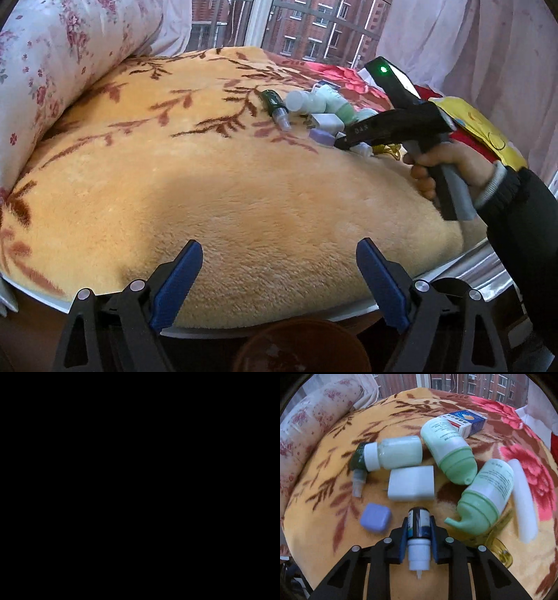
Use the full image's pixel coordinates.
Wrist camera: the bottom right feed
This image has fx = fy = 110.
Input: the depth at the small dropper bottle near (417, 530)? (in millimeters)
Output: 93 mm or so.
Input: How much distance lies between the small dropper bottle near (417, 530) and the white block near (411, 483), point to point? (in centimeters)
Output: roughly 5.0 cm
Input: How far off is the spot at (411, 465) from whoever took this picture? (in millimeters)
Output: The spot at (411, 465) sits about 125 mm away.
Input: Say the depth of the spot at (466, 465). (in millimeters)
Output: The depth is 102 mm.
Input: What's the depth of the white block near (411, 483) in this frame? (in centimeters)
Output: I'd say 11.4 cm.
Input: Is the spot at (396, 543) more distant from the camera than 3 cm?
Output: yes
